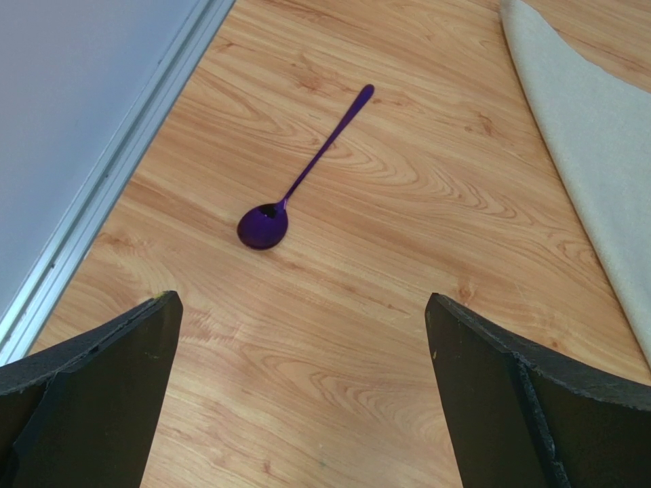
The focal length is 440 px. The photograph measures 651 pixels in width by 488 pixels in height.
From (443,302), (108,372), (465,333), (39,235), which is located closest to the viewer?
(108,372)

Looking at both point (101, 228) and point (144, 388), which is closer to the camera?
point (144, 388)

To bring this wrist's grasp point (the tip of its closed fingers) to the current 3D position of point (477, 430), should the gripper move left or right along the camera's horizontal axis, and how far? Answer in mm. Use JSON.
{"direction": "right", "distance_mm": 44}

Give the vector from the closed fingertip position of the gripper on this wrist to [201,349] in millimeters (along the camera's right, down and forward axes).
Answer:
(-98, 69, 218)

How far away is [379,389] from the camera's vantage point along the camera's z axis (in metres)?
0.376

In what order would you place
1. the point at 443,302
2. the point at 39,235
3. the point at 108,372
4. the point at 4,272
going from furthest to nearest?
1. the point at 39,235
2. the point at 4,272
3. the point at 443,302
4. the point at 108,372

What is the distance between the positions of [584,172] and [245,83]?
0.352 metres

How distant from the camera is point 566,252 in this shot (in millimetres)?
429

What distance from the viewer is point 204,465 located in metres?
0.345

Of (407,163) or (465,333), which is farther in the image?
(407,163)

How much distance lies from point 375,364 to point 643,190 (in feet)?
1.076

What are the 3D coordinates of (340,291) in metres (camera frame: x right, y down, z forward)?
(0.012, 0.043, 0.393)

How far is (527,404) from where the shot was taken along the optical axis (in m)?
0.083

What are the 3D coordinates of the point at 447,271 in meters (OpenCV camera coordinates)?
(0.111, 0.025, 0.410)

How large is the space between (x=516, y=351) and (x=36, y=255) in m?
0.421

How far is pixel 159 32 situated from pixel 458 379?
0.459 meters

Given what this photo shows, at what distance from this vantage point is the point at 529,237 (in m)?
0.428

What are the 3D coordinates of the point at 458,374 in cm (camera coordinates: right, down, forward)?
(3.6, 3.5, 11.9)

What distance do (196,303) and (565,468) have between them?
0.339 m

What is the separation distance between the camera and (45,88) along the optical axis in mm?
331

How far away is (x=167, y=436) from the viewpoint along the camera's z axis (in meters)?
0.346

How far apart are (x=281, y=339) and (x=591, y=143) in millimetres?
372

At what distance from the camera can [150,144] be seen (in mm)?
406

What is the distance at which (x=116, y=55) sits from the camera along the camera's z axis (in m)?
0.395

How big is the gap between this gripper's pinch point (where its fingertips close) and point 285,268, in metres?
0.245

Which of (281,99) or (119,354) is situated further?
(281,99)

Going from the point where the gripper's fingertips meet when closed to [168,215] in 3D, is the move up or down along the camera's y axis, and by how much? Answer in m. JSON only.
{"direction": "up", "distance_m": 0.046}
